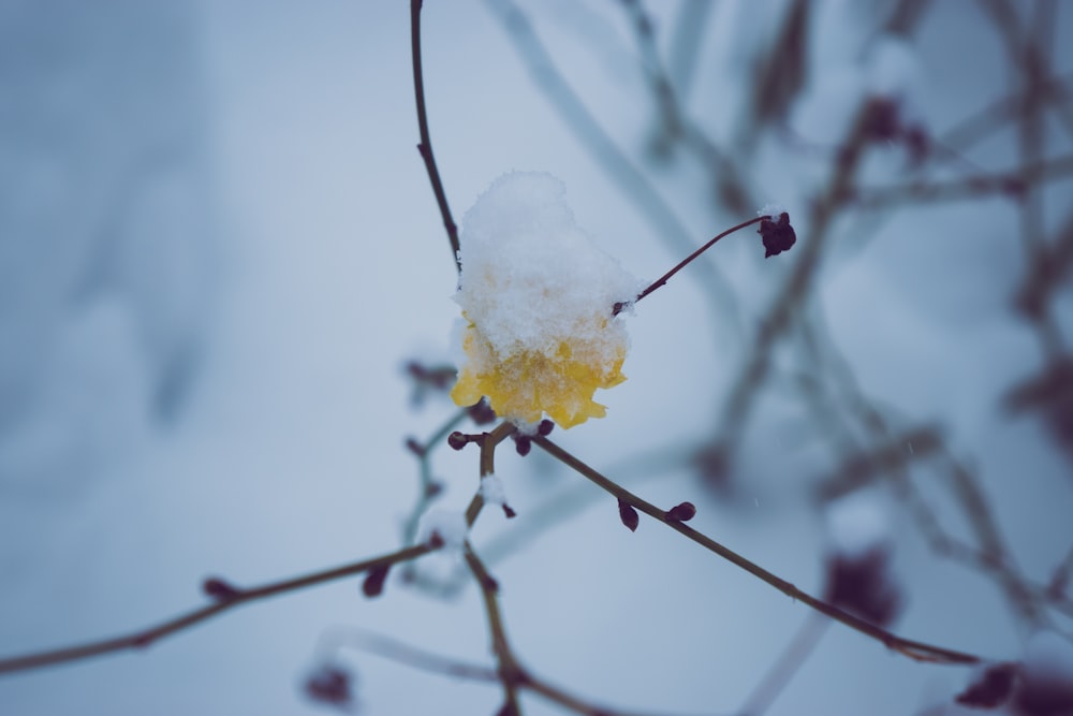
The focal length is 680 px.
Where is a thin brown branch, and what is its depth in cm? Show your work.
Location: (762, 572)
Edge pixels: (533, 440), (978, 662)
Size in pixels = sqrt((978 - 533)^2 + (662 - 440)^2) = 497 px
Actual size ≈ 10.1 cm
Distance from the camera = focal length * actual size / size in pixels = 680 * 10.1 / 497 = 13.8 cm
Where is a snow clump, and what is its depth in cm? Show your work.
Location: (537, 307)
Edge pixels: (519, 172), (560, 425)
Size in pixels = sqrt((560 - 519)^2 + (425 - 172)^2) = 256 px
Actual size ≈ 4.9 cm
Distance from the camera = focal length * actual size / size in pixels = 680 * 4.9 / 256 = 13.0 cm
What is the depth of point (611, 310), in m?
0.131
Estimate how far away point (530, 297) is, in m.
0.129
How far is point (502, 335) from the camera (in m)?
0.126
